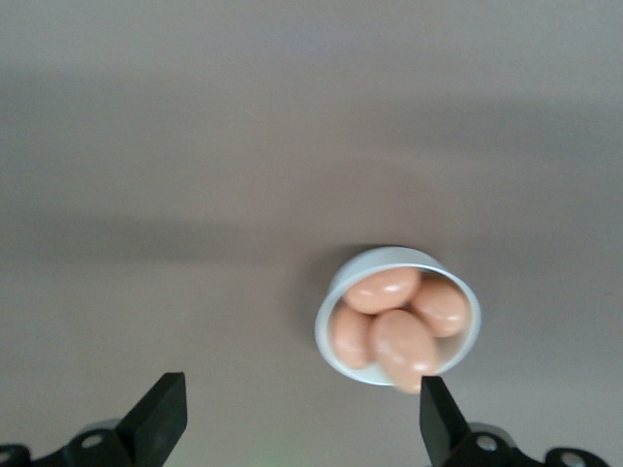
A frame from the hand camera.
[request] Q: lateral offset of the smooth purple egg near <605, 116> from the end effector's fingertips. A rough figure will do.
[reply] Not in view
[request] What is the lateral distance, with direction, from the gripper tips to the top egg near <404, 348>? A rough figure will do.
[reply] Right 61 mm
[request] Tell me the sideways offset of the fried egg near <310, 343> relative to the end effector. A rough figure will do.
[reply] No fried egg in this image
